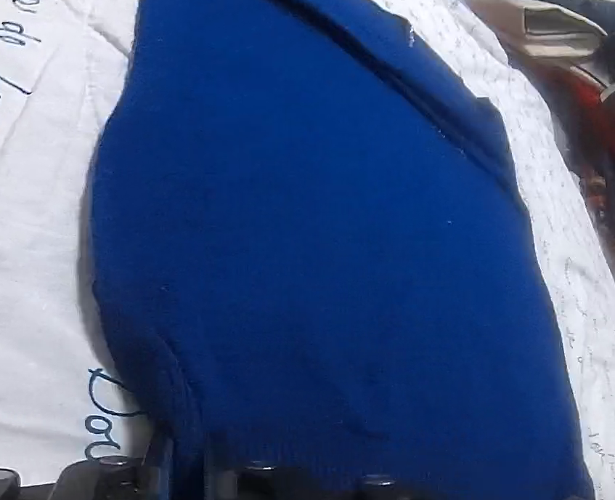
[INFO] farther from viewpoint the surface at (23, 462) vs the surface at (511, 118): surface at (511, 118)
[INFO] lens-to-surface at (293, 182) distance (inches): 10
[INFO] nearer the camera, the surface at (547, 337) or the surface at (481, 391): surface at (481, 391)
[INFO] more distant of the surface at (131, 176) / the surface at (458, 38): surface at (458, 38)
